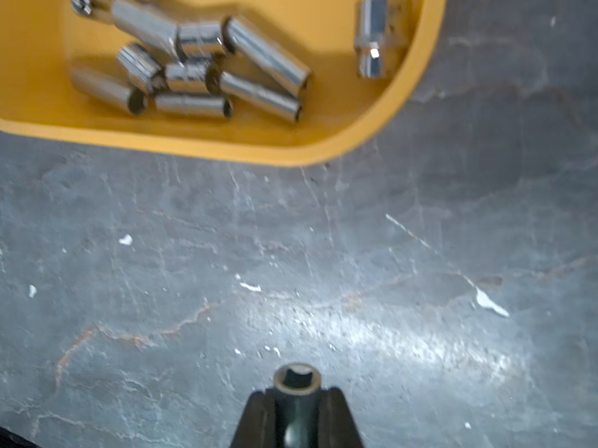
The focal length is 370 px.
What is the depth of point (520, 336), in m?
0.165
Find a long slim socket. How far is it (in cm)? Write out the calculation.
Position in the image: (248, 41)
Endpoints: (226, 25), (307, 85)
Span in the image = sqrt((307 - 226)^2 + (85 - 25)^2) = 101 px
Physical span: about 5.0 cm
Distance from the camera = focal length * physical span / span in the image = 370 * 5.0 / 101 = 18.3 cm
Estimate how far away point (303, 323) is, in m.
0.207
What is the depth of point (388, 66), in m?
0.154
